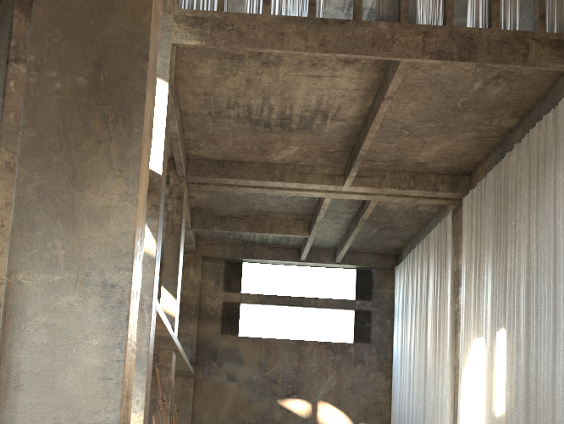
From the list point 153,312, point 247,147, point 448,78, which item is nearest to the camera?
point 153,312

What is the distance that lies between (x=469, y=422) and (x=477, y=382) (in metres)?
1.09

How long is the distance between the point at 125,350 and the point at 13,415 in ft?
3.57

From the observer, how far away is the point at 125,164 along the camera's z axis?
6.68m

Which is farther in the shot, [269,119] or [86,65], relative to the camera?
[269,119]

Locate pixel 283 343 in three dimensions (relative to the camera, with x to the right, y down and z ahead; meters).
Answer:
(0.07, 5.29, 29.83)

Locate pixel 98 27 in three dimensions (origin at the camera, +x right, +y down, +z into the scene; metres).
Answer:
(-1.67, -1.64, 7.04)

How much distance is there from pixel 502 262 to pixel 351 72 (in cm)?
581

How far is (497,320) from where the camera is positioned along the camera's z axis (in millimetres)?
18030

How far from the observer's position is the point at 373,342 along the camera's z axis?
3010cm

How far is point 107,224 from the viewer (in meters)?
6.51

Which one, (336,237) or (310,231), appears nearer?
(310,231)

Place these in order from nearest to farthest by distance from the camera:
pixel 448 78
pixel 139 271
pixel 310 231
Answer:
1. pixel 139 271
2. pixel 448 78
3. pixel 310 231

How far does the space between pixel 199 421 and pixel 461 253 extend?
1276 cm

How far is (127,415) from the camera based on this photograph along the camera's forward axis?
252 inches

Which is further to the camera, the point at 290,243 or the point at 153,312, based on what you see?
the point at 290,243

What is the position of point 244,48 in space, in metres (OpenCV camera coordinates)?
(-0.73, -3.02, 14.76)

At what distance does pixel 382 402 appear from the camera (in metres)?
29.4

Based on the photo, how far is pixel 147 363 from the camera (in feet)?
42.2

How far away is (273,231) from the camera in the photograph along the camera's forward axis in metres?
26.9

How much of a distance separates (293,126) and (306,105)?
4.10ft

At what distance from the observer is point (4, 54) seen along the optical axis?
8134mm

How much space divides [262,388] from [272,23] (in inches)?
699
